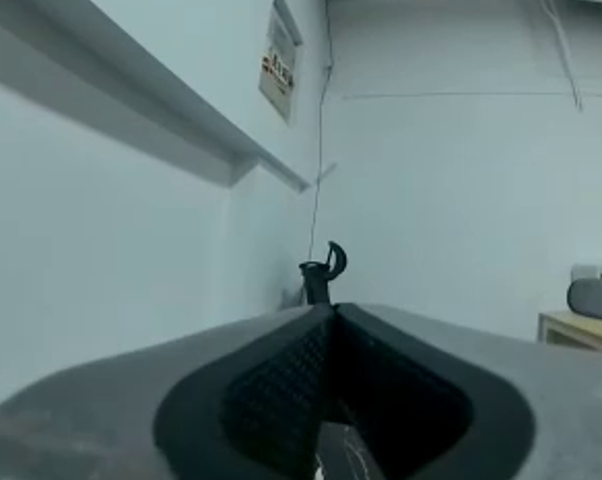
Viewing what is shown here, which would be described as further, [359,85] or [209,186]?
[359,85]

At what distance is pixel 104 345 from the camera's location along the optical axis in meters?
0.730

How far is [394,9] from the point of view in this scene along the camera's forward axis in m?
1.778

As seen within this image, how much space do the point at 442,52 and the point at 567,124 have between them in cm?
97.0

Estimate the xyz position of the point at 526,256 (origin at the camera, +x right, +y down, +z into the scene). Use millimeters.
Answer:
(1262, 160, 1558)

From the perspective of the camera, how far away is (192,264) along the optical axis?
1081 millimetres

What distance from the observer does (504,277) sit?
159.4 centimetres

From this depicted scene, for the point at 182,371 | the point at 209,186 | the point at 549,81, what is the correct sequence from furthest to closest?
the point at 549,81 > the point at 209,186 > the point at 182,371

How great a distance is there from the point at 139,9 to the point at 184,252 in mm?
740

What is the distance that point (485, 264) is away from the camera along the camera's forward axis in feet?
5.326

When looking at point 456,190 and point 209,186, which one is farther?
point 456,190

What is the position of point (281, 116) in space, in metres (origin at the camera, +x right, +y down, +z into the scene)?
(-0.099, -0.575, 1.381)

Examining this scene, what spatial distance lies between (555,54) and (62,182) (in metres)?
2.669

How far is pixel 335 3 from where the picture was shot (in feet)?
6.241

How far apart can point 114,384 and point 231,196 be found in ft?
4.017

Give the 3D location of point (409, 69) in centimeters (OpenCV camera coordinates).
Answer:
(72.4, -110.5, 175.8)

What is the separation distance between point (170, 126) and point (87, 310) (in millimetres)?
547

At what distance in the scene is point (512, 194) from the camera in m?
1.581

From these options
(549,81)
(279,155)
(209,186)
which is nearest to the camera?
(209,186)

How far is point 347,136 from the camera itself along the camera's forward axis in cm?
186.0

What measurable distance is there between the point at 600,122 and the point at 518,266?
112.6cm

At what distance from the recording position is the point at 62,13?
401mm
